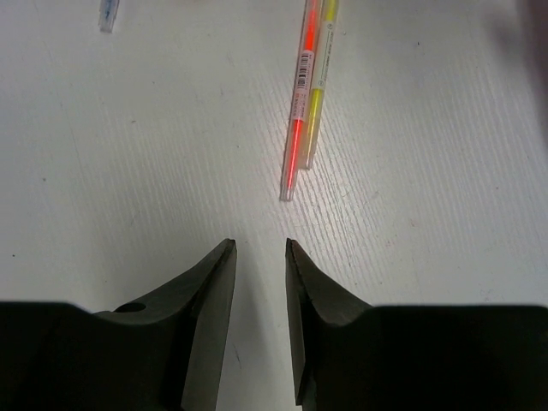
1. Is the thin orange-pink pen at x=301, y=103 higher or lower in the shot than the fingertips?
Higher
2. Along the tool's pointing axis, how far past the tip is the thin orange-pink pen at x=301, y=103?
11.5 centimeters
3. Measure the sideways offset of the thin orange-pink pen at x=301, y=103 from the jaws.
Right by 2.4 centimeters
